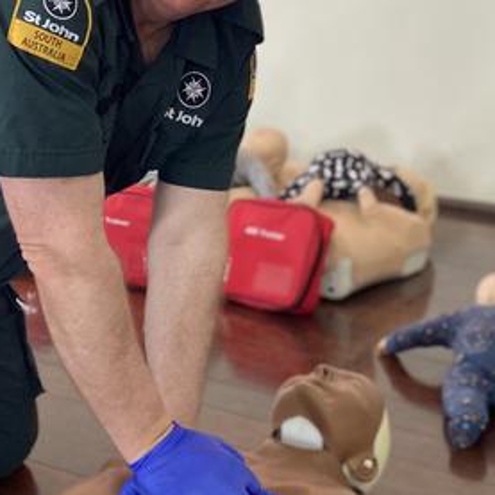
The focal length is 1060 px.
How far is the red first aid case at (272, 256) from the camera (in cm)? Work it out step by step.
Endpoints: (278, 199), (278, 312)
Actual size ≈ 22.7 cm
Size in pixels = 312 - 199 = 113 px
Distance = focal length × actual size / size in pixels = 1060 × 22.7 / 113 = 212.9 cm
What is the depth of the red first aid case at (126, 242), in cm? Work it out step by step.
Endpoints: (132, 186), (131, 287)
Actual size ≈ 21.3 cm
Size in pixels = √((132 - 131)² + (287 - 186)²) = 101 px
Distance = focal length × actual size / size in pixels = 1060 × 21.3 / 101 = 223.5 cm
